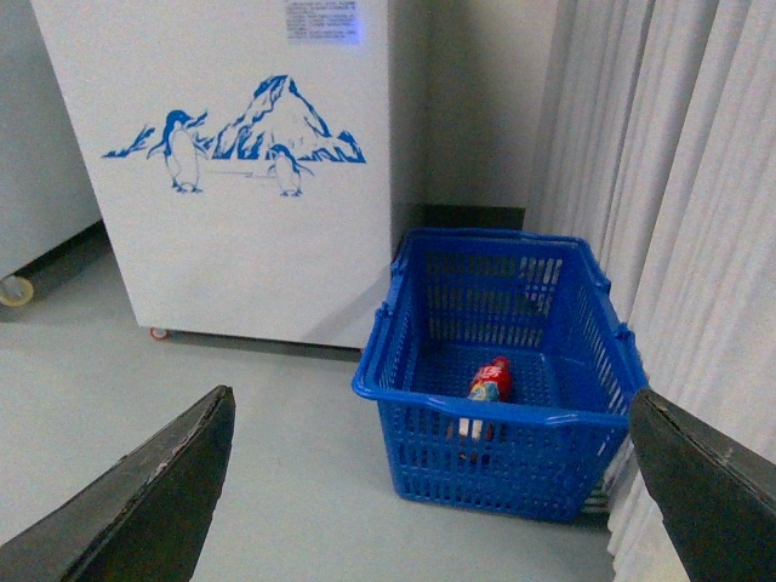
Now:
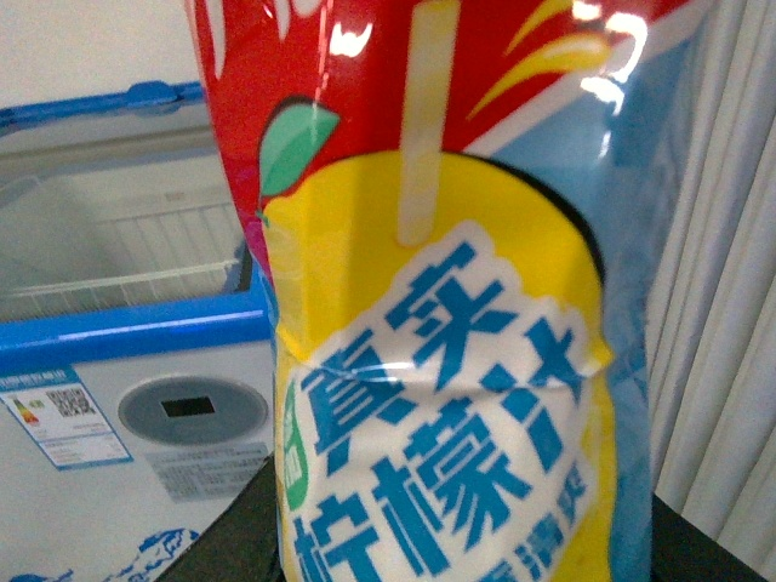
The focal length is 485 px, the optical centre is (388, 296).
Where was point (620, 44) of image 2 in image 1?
out of view
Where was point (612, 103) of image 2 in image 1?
out of view
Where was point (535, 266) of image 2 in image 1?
out of view
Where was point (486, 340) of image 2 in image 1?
out of view
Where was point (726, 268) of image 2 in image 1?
out of view
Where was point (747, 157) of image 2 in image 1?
out of view
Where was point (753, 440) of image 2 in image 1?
out of view
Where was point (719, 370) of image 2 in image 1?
out of view
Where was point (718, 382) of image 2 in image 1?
out of view
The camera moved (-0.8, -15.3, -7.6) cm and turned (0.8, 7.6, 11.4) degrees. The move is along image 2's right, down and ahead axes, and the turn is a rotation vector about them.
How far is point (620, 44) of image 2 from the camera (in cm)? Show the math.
Same point in image 1: out of view, so can't triangulate
Estimated depth ≈ 5.2 cm
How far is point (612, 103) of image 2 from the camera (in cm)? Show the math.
Same point in image 1: out of view, so can't triangulate
Estimated depth ≈ 5.4 cm
